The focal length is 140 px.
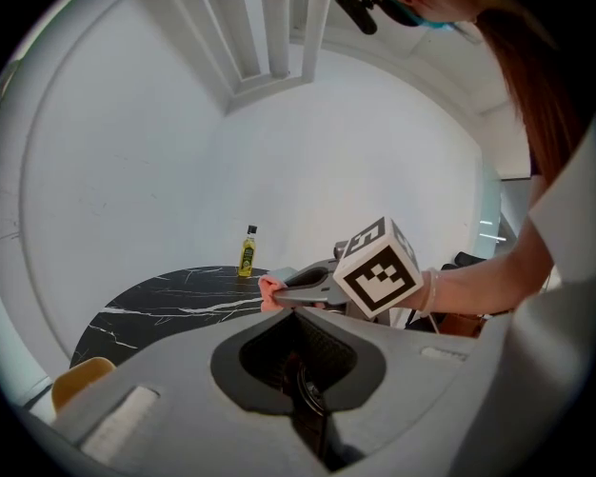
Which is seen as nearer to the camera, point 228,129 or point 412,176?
point 228,129

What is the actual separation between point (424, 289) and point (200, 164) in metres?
1.108

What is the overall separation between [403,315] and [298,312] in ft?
4.900

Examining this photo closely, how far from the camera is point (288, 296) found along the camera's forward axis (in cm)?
19.4

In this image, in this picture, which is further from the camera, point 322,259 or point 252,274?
point 322,259

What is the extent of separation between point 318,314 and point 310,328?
0.014m

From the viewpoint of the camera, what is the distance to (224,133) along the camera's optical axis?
2.624ft

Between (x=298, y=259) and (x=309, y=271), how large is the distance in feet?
2.405

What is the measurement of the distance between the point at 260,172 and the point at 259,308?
0.797 meters

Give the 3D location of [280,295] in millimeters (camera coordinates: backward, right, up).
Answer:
(-205, -26, -86)

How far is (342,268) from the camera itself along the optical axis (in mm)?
129

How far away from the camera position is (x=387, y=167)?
2.893ft

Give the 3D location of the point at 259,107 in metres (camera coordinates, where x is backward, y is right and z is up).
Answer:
(-0.781, -0.267, 0.928)

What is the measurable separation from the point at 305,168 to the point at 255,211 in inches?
16.65

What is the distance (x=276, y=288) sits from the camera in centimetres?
21.4

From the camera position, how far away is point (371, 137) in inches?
33.22

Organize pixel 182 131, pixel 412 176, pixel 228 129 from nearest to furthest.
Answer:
1. pixel 182 131
2. pixel 228 129
3. pixel 412 176

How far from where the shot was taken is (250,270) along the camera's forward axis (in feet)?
1.868

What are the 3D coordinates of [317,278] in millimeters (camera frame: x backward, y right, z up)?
(-224, 31, -64)

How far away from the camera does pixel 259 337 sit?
68 millimetres

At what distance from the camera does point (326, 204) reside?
0.909m

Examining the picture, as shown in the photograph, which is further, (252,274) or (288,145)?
(288,145)

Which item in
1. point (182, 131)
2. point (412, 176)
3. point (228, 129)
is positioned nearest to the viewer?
point (182, 131)
